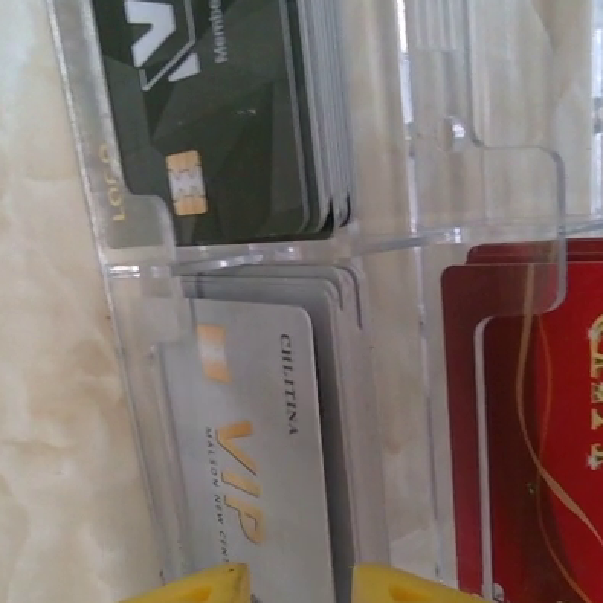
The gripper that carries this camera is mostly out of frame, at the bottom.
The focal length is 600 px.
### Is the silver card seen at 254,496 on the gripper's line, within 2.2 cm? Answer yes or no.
yes

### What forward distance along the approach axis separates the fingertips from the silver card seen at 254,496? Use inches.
1 in

